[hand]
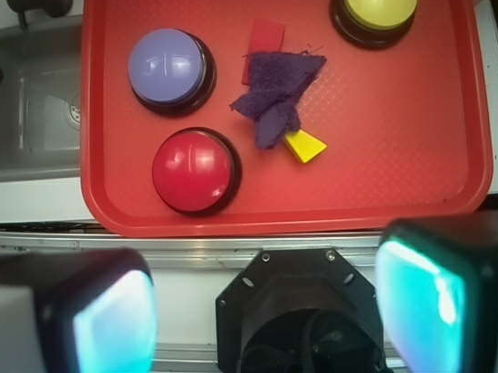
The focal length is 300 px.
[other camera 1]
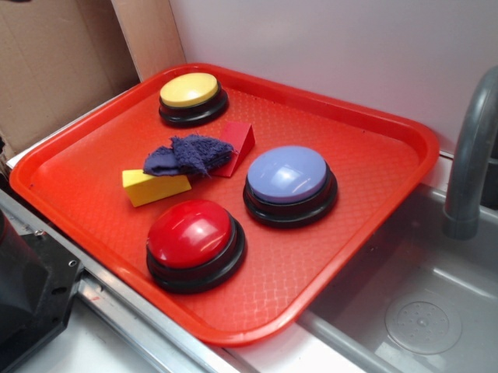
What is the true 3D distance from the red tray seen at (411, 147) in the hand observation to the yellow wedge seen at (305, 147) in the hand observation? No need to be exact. ~116 mm
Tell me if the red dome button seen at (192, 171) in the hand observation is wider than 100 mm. no
